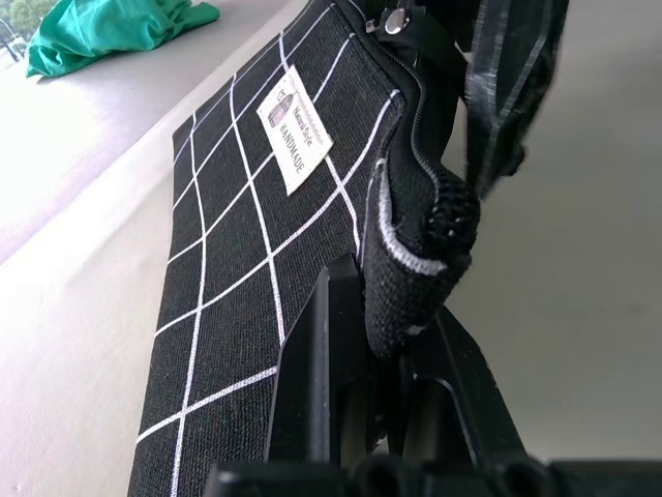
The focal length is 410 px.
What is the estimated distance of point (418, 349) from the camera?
0.061 metres

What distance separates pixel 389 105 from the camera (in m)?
0.113

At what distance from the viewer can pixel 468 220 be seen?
0.057 meters

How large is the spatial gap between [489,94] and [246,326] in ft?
0.300

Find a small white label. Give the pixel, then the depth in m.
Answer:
[291,124], 0.162 m

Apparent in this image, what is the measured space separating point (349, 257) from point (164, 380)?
8.0 cm

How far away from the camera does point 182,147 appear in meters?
0.223

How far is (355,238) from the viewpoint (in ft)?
0.353

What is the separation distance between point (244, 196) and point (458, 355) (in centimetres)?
12.4

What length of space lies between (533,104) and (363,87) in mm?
56

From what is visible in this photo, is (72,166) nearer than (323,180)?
No

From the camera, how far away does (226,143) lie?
0.199 m

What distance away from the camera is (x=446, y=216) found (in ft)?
0.188

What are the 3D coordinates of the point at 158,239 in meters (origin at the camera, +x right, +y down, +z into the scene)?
(-0.076, -0.005, 0.180)

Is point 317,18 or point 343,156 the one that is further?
point 317,18

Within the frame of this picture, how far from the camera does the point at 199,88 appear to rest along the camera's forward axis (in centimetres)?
30.3

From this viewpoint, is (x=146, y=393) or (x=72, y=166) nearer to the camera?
(x=146, y=393)

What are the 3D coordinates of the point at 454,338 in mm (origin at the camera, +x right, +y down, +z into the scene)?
(20, 14, 64)
